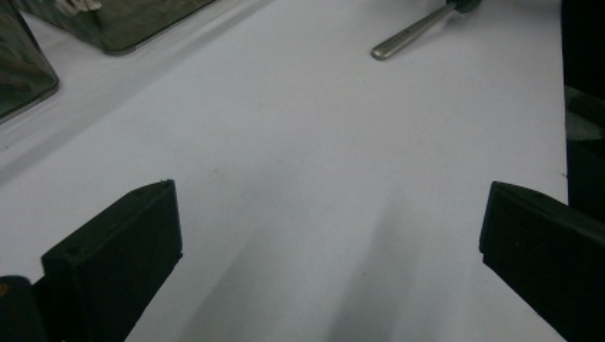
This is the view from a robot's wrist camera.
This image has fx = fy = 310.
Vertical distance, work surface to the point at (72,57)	0.0 cm
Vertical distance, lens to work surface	12.5 cm
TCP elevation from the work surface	3.1 cm
